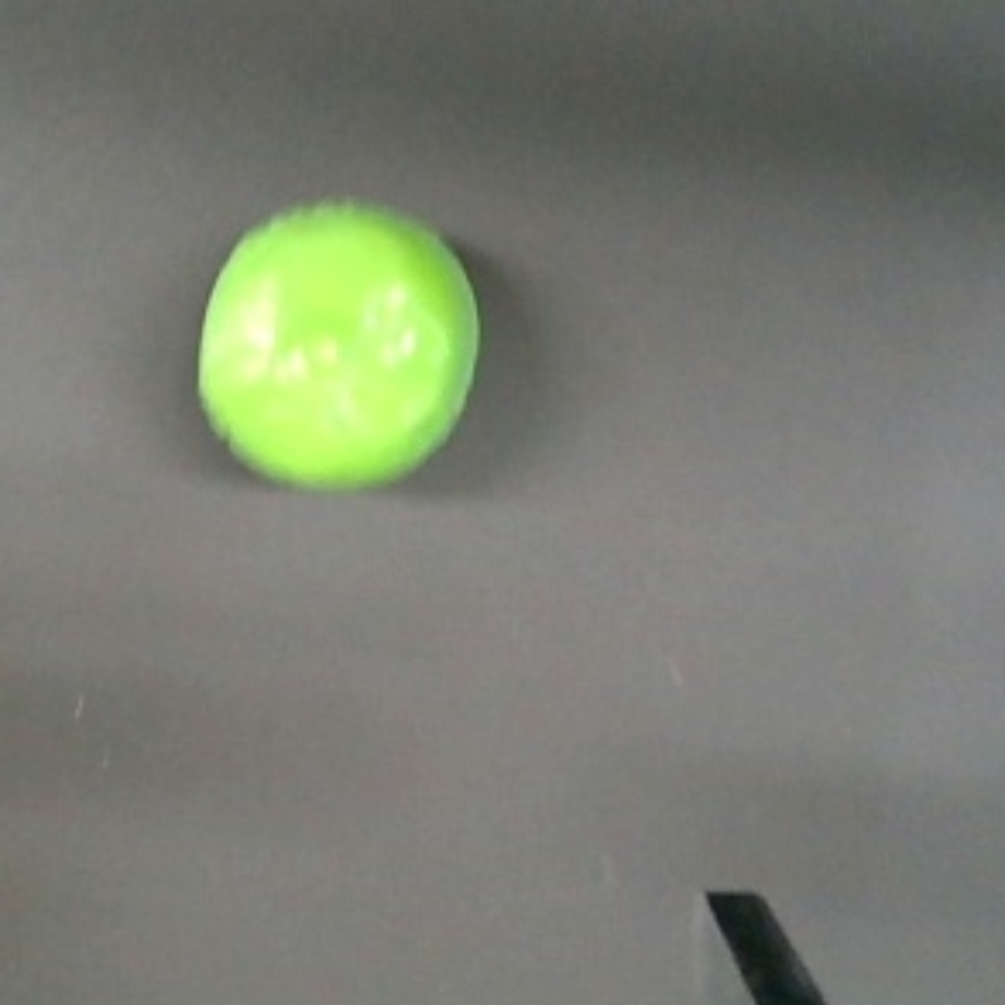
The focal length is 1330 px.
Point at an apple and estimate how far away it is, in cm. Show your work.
Location: (341, 348)
Edge pixels: (337, 204), (337, 488)
Size in the image = 488 - 204 = 284 px
Physical size ~ 6.8 cm
Distance from the camera = focal length * physical size / size in the image = 1330 * 6.8 / 284 = 31.8 cm
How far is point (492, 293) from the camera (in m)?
0.372
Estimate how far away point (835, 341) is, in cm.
37.1
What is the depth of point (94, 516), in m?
0.383
